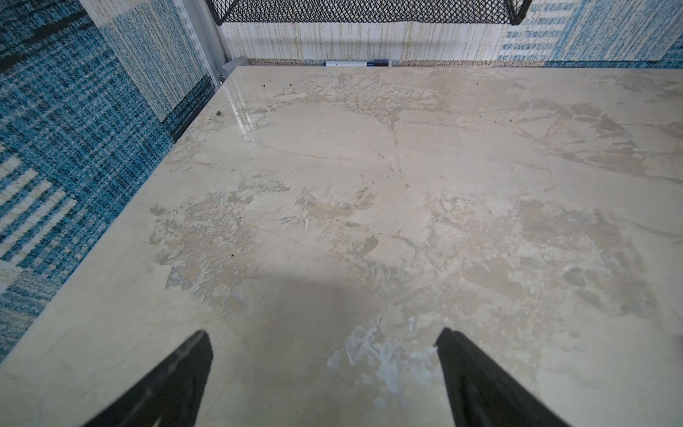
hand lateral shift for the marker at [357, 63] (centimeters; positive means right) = 4
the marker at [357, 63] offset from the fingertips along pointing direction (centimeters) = 36
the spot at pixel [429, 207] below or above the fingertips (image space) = above
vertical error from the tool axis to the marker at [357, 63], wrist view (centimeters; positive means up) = 11
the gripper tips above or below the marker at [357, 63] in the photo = below
